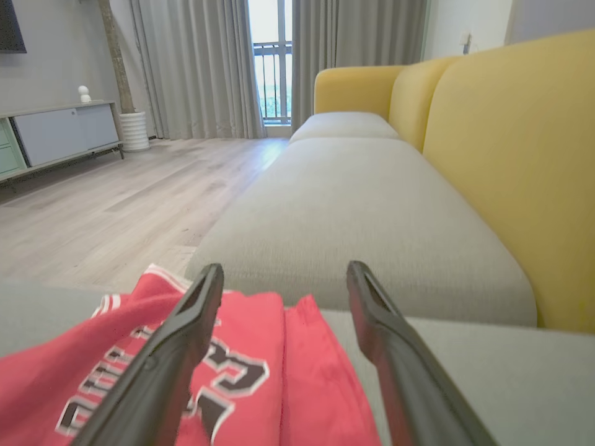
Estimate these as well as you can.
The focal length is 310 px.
By how much does the camera's distance to the point at (215, 36) exceed its distance to the point at (307, 334)?
(A) 7 ft
(B) 4 ft
(C) 10 ft
Answer: C
By how much does the camera's distance to the point at (276, 106) exceed its distance to the point at (35, 63)?
(A) 4 ft
(B) 9 ft
Answer: A
By how much does the camera's distance to the point at (408, 163) exceed its distance to the red cloth at pixel (256, 347)? A rough figure will do.
Answer: 2 ft
By how much does the camera's distance to the point at (85, 100) exceed its distance to the point at (263, 406)?
(A) 8 ft
(B) 5 ft
Answer: A
how far is it the point at (276, 106) to the point at (307, 334)
(A) 126 ft
(B) 12 ft
(C) 58 ft
(D) 26 ft
Answer: B
The point at (263, 406) to the point at (215, 36), how far?
(A) 49 ft
(B) 20 ft
(C) 31 ft
(D) 13 ft
Answer: D
Work out how far the point at (35, 63) is from the red cloth at pixel (256, 347).
(A) 15 ft
(B) 10 ft
(C) 22 ft
(D) 33 ft
Answer: B
Please determine how far apart the point at (85, 100) and the point at (408, 163) are.
(A) 15 ft
(B) 25 ft
(C) 9 ft
(D) 42 ft
Answer: C
